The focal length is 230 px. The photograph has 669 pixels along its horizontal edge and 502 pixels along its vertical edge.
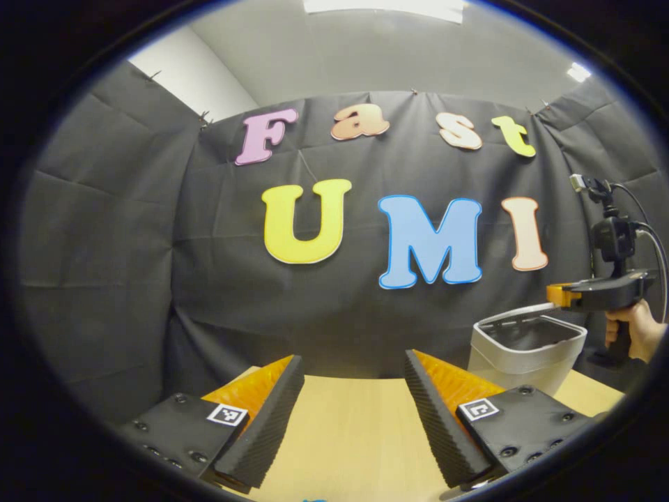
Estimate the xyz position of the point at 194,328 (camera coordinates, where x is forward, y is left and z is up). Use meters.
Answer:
(0.546, 0.431, -0.261)

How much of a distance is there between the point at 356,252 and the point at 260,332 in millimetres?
329

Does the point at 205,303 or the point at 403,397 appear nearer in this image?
the point at 403,397

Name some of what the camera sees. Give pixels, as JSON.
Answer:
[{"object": "bench", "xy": [349, 432]}, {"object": "pale garbage bin", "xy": [525, 355]}]

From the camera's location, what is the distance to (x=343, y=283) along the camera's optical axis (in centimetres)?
47.6

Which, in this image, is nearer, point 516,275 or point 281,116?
point 516,275

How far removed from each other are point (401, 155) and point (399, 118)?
0.146 meters

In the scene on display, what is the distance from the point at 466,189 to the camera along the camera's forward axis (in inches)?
17.27

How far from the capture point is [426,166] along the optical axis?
1.511ft

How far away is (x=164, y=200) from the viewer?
54.2 cm

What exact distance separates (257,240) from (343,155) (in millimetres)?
315

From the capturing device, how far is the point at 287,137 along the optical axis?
1.756ft

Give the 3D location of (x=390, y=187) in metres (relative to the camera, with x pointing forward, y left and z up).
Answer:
(0.472, -0.125, 0.164)

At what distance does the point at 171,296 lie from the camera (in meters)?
0.565

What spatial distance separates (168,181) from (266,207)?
403 millimetres

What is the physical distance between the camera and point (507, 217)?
0.407 metres

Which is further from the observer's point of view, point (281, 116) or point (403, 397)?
point (281, 116)

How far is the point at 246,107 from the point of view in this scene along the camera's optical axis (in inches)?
32.68
